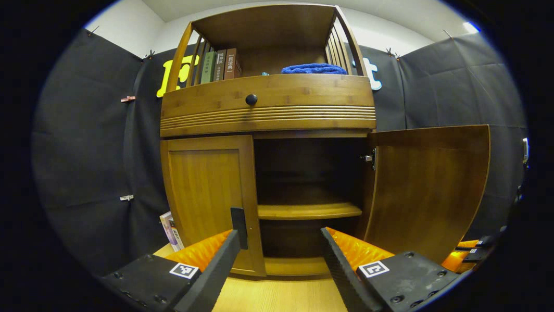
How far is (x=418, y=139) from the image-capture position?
0.690ft

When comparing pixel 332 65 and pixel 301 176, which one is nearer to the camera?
pixel 332 65

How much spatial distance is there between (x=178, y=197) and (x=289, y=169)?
0.47 metres

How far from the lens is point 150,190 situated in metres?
0.84

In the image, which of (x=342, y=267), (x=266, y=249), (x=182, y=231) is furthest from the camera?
(x=266, y=249)

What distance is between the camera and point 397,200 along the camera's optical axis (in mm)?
251

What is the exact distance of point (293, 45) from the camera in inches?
26.48

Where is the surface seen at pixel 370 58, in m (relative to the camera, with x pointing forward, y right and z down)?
(0.851, 0.671, -0.781)

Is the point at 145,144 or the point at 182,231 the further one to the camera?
the point at 145,144

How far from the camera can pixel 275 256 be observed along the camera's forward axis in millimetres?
557

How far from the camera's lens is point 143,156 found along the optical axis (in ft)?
2.68

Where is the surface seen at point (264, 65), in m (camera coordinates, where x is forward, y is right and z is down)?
(0.725, -0.062, -0.515)

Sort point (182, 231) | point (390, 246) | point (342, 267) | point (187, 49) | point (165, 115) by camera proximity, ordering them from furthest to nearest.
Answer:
point (187, 49) > point (182, 231) > point (165, 115) > point (390, 246) > point (342, 267)

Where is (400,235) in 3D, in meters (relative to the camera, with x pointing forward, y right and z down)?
(0.223, 0.241, 0.178)

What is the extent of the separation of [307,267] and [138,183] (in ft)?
3.66

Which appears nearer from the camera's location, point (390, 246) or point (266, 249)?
point (390, 246)

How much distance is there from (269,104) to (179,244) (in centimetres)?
77.2

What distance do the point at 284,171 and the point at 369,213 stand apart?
442mm

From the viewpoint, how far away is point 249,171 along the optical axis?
383 millimetres

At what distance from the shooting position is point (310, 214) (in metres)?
0.39

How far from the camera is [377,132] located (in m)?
0.30

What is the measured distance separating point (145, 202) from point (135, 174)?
0.754ft

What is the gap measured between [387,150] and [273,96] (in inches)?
10.94
